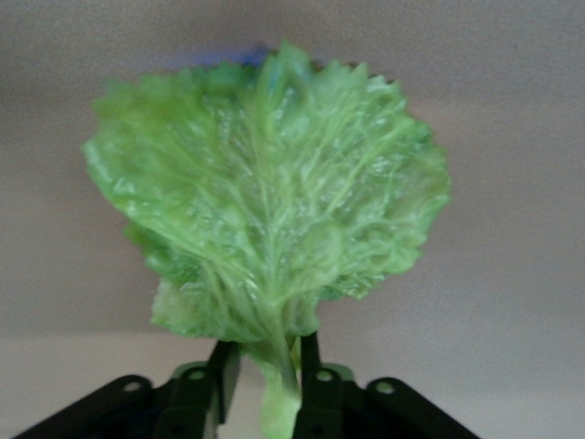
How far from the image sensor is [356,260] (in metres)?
0.121

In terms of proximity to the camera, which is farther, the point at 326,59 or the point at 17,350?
the point at 17,350

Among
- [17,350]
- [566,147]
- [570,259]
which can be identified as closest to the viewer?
[566,147]

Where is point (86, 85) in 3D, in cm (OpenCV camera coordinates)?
(-6.2, -4.0, 10.4)

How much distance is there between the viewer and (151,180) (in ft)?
0.303

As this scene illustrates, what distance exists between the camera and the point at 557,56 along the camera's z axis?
0.105m

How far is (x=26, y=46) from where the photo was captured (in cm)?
9.7

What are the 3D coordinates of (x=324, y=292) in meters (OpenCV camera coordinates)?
(0.012, 0.028, 0.140)

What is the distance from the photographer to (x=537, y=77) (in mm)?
108

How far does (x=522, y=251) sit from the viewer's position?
150mm

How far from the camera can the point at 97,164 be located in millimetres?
86

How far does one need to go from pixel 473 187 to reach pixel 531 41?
49mm

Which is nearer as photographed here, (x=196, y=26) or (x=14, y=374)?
(x=196, y=26)

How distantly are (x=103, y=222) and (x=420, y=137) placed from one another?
0.117m

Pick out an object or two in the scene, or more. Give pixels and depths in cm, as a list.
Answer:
- lettuce leaf (273, 210): 10.9 cm

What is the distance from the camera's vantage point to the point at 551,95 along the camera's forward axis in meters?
0.112

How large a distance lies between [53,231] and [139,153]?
7.2cm

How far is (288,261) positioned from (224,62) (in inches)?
2.46
